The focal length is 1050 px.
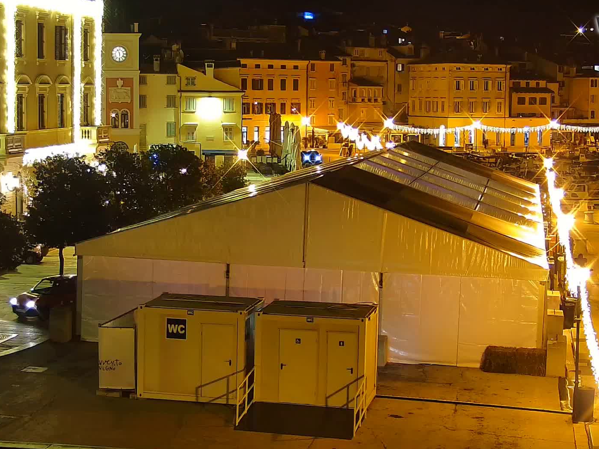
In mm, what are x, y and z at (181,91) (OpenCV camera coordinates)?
(-7625, -8595, 67793)

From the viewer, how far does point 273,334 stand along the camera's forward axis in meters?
14.9

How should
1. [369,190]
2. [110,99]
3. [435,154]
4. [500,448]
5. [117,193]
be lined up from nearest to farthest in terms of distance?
[500,448] → [369,190] → [117,193] → [435,154] → [110,99]

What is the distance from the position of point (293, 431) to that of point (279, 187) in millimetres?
6061

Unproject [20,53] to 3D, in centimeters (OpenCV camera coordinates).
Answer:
(-1009, -620, 3801)

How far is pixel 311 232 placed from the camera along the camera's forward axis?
18547mm

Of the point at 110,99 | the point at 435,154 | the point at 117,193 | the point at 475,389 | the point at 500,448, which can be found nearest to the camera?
the point at 500,448

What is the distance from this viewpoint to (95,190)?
27.7 meters

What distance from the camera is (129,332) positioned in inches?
615

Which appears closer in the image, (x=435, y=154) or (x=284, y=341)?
(x=284, y=341)

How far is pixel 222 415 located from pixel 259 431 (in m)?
0.92

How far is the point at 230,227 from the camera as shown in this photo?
18764mm

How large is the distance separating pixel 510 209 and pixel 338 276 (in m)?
7.84

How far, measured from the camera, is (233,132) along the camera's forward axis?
68988mm

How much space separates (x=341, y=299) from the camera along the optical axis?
1861 centimetres

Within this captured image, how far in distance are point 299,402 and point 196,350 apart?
1655mm

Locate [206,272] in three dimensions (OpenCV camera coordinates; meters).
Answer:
(-1.68, 0.86, 18.98)

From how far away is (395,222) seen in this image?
717 inches

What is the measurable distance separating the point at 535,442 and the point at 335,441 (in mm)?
2713

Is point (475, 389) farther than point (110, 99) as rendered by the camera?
No

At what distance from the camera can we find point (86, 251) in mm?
19198

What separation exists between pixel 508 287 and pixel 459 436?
14.1 feet

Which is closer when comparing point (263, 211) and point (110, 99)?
point (263, 211)
